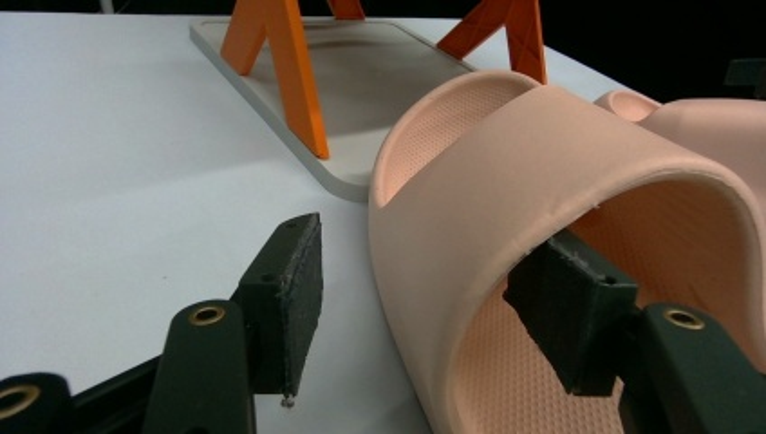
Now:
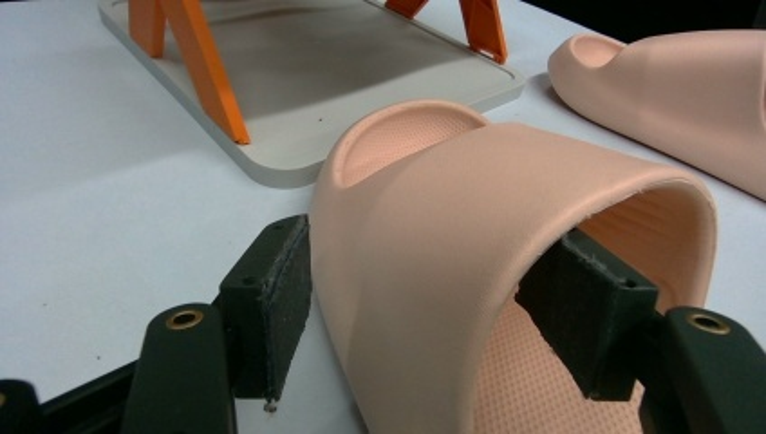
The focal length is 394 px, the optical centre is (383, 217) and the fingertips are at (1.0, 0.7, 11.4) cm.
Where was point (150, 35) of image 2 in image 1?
[244, 53]
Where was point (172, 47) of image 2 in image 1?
[260, 67]
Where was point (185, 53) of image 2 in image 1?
[278, 72]
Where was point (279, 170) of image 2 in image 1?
[353, 185]
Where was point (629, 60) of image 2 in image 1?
[664, 118]
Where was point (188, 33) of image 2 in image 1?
[287, 52]
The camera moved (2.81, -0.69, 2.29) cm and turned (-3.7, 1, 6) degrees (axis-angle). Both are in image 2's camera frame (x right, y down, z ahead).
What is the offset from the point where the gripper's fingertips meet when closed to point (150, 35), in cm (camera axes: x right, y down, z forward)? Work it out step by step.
In image 1: (244, 53)
Lens distortion: small
With the camera's turn undone = (244, 53) rotated by (3.7, -1, -6) degrees = (214, 38)
Parallax in x = 214 - 150 = 64 px
Pixels from centre = 214 - 383 = -169 px
Depth = (focal length * move right - pixels from centre * move ahead) / parallax = (394 * 2.81 - (-169) * 2.29) / 64 = (1107.14 - (-387.01)) / 64 = 1494.15 / 64 = 23.3 cm
Right of the camera: about -13.9 cm
Down from the camera: about -11.0 cm
Offset = (right, down, depth) - fingertips = (-13.9, -11.0, 23.3) - (1.0, 0.7, 11.4) = (-14.9, -11.7, 11.9) cm
Between the fingers? no
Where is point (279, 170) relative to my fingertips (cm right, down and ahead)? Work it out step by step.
In image 1: (353, 185)
Lens distortion: small
With the camera's turn undone = (353, 185) rotated by (3.7, -1, -6) degrees = (341, 163)
Parallax in x = 341 - 279 = 62 px
Pixels from centre = 341 - 383 = -42 px
Depth = (focal length * move right - pixels from centre * move ahead) / parallax = (394 * 2.81 - (-42) * 2.29) / 62 = (1107.14 - (-96.18)) / 62 = 1203.32 / 62 = 19.4 cm
Right of the camera = (x - centre x) * depth / focal length = (279 - 383) * 19.4 / 394 = -5.1 cm
Down from the camera = (y - centre y) * depth / focal length = (170 - 217) * 19.4 / 394 = -2.3 cm
Offset = (right, down, depth) - fingertips = (-5.1, -2.3, 19.4) - (1.0, 0.7, 11.4) = (-6.1, -3.0, 8.0) cm
Between the fingers? no
